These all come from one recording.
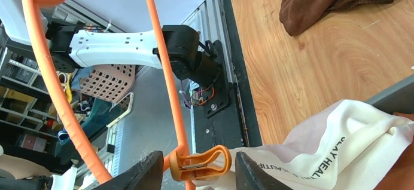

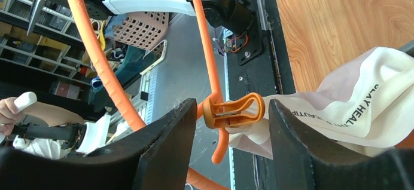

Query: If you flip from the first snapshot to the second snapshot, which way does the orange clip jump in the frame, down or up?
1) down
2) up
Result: 2) up
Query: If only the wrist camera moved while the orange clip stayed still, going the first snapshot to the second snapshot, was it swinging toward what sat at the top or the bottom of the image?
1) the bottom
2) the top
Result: 1) the bottom
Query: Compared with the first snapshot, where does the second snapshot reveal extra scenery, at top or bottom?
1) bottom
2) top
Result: 1) bottom
